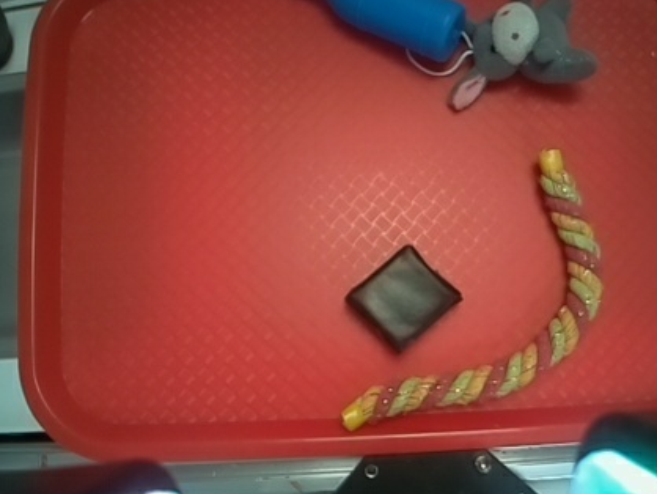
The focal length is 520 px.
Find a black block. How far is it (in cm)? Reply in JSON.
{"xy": [404, 298], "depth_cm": 26.5}
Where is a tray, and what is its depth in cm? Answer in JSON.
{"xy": [227, 161], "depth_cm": 28.9}
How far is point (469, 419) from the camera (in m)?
0.27
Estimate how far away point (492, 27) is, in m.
0.27
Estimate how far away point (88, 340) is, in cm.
28.0
